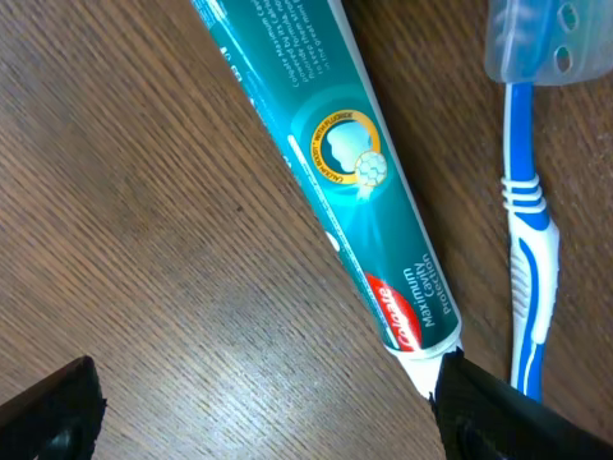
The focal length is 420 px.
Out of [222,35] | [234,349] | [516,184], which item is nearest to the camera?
[222,35]

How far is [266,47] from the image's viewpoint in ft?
0.270

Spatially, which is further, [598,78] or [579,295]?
[579,295]

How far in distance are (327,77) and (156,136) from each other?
0.046 metres

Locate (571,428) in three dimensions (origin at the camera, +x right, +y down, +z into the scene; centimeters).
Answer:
(3.9, 3.0, 6.5)

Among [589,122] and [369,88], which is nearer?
[369,88]

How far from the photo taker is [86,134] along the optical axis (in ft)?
0.325

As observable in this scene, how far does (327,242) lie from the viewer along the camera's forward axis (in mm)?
117

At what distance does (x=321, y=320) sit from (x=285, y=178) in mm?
46

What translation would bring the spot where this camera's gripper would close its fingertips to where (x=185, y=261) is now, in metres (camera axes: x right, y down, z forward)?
(-0.025, -0.025, 0.020)

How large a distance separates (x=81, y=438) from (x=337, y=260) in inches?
2.98

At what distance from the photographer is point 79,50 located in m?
0.092

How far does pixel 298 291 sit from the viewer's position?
122 mm

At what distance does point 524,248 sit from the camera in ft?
0.370

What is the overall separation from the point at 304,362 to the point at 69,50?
0.355ft

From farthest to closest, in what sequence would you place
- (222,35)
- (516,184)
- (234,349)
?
(234,349) → (516,184) → (222,35)

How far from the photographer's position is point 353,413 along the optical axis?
14.3cm

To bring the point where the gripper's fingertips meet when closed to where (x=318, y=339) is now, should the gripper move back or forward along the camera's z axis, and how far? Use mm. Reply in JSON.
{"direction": "forward", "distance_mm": 35}

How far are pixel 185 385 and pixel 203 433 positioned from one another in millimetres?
23

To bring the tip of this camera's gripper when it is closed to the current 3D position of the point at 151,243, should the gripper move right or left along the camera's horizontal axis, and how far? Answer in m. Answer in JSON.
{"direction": "left", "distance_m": 0.034}

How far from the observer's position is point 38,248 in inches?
4.30

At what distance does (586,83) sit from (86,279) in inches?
5.57

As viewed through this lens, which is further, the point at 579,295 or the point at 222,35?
the point at 579,295

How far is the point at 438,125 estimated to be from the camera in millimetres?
107

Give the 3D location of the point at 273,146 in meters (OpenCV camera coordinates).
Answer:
(-0.008, -0.021, 0.105)

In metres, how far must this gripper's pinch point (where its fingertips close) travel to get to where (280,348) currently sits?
0.035

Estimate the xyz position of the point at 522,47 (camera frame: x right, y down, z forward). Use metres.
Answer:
(0.044, -0.037, 0.088)
